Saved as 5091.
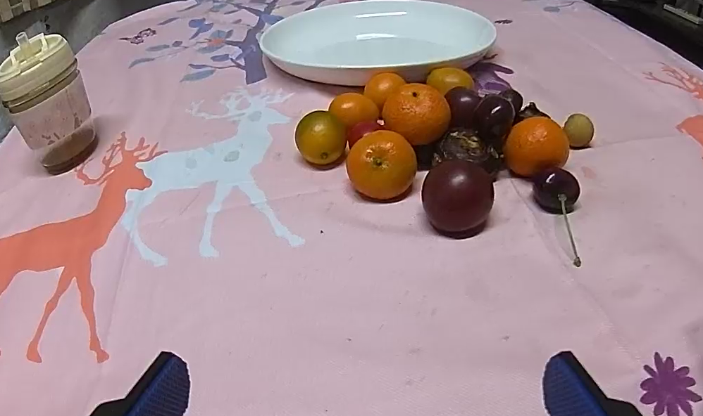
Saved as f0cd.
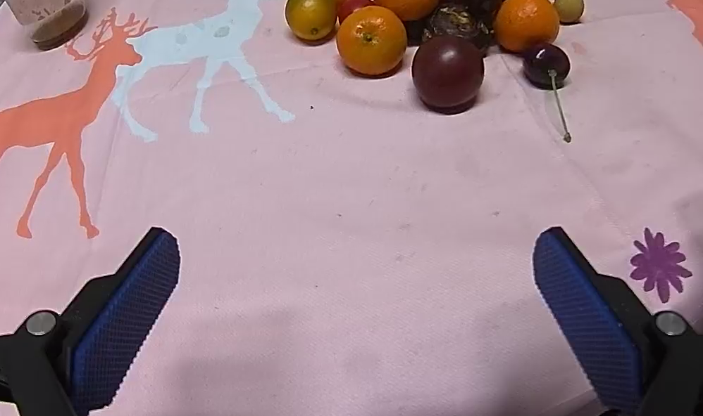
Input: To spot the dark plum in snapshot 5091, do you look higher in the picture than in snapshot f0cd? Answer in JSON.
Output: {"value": "no"}
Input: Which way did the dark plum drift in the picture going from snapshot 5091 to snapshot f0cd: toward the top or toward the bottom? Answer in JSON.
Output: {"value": "toward the top"}
